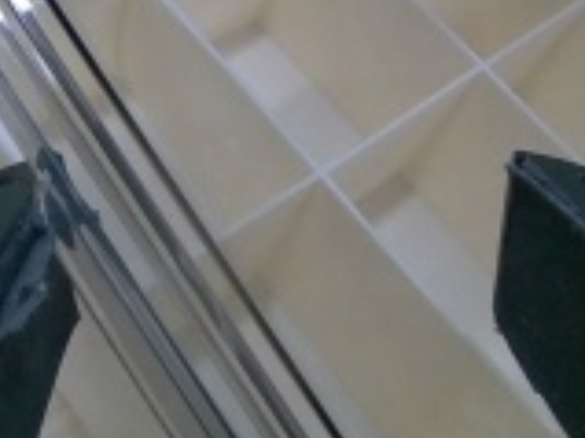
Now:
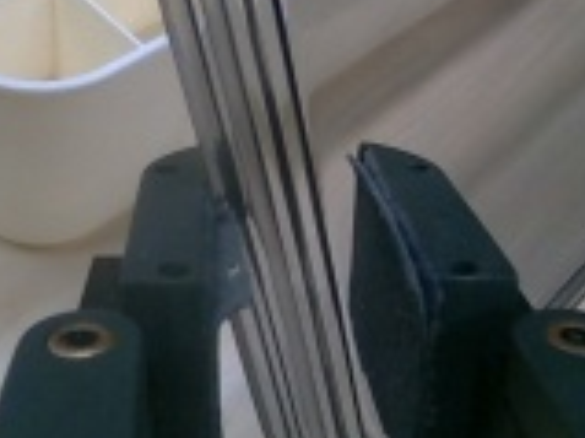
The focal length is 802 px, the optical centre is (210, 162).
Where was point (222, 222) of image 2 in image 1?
on the gripper
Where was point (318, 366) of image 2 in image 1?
moved
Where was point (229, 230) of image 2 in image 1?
on the gripper
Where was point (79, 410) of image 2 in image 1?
on the gripper
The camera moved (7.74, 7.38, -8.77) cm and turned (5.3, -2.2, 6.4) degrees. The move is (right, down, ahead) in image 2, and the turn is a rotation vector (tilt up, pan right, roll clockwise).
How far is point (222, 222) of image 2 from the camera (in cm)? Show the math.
In image 1: it moves with the camera, so can't triangulate
Estimated depth: about 8.8 cm
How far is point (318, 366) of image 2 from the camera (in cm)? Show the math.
In image 1: it moved, so can't triangulate
Estimated depth: about 9.6 cm
